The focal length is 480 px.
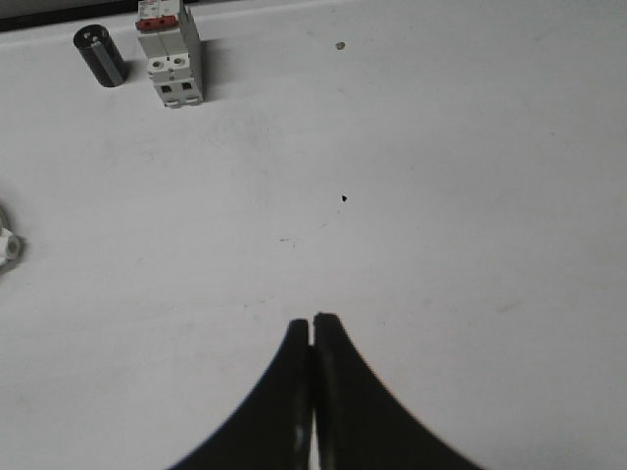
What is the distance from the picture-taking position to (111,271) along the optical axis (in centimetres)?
35.8

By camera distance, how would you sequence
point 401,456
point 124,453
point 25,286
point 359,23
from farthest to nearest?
point 359,23 > point 25,286 > point 124,453 > point 401,456

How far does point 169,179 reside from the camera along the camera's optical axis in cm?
39.5

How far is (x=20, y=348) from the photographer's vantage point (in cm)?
33.4

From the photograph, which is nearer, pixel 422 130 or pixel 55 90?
pixel 422 130

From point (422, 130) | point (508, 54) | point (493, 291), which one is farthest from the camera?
point (508, 54)

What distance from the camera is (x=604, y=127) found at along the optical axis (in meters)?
0.386

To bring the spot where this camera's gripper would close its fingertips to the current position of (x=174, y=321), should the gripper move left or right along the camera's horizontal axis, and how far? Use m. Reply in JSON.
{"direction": "left", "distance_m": 0.097}

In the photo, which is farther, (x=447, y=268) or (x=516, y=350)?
(x=447, y=268)

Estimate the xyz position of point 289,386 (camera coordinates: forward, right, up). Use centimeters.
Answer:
(8.2, -0.4, -2.8)

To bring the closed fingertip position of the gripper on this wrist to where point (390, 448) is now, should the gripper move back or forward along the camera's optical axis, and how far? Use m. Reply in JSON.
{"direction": "back", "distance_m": 0.052}

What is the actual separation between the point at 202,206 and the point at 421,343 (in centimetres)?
19.3

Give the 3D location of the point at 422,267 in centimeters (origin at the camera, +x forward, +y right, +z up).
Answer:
(33.9, 7.9, -3.1)

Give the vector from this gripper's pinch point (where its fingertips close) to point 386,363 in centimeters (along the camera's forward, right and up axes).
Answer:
(19.3, 4.6, -5.8)

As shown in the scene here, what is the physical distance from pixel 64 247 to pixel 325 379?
342 millimetres

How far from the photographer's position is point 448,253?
34.3 centimetres

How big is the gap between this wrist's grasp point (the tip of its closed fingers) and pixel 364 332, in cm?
21.0

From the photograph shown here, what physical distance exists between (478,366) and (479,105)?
0.219m

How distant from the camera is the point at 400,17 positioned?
467mm

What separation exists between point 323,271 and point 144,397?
5.62 inches

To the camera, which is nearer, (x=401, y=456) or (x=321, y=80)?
(x=401, y=456)

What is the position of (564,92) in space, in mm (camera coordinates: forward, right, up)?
(407, 213, 110)

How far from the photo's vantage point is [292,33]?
0.467 metres

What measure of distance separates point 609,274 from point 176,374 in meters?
0.295

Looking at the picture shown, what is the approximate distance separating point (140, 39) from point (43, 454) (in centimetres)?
30.2

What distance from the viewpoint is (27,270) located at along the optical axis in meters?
0.363

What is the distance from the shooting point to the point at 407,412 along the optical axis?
0.075m
